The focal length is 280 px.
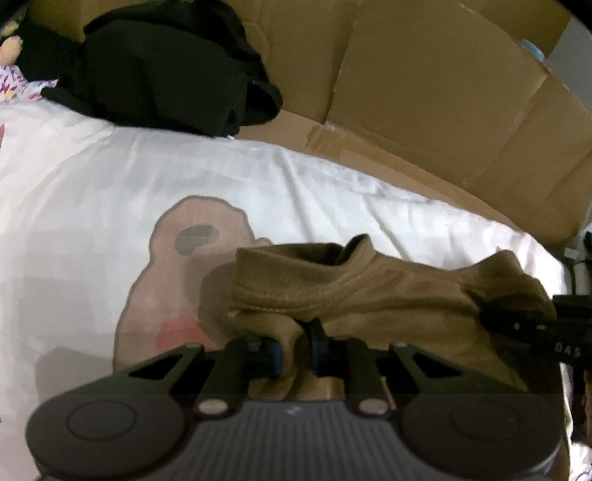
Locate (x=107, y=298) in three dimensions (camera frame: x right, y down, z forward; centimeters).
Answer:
(-12.6, 2.4, 15.4)

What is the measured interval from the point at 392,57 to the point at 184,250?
303 mm

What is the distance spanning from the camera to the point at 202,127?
0.736 feet

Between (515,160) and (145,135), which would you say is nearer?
(145,135)

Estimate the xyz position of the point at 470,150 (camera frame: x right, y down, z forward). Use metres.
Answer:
(0.226, -0.144, 0.281)

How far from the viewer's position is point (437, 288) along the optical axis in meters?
0.178

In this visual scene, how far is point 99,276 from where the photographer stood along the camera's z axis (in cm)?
15.8

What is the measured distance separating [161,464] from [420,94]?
0.374 metres

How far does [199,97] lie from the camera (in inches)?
8.64

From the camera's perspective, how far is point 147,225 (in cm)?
18.1

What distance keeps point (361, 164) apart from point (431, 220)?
10.3 centimetres

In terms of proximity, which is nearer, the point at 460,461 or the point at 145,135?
the point at 460,461

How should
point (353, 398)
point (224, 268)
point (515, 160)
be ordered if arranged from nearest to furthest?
point (353, 398), point (224, 268), point (515, 160)

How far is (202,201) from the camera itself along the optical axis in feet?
0.650

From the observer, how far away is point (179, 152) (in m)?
0.217

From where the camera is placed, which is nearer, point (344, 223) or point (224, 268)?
point (224, 268)

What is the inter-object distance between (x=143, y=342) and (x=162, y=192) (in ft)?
0.376

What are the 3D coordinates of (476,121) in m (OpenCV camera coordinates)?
(0.226, -0.175, 0.254)

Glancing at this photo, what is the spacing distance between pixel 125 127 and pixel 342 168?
23.2 centimetres

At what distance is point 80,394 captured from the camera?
0.174 feet

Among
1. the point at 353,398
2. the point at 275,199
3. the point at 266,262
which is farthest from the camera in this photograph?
the point at 275,199

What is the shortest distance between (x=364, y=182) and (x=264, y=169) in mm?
96

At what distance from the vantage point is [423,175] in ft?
1.014
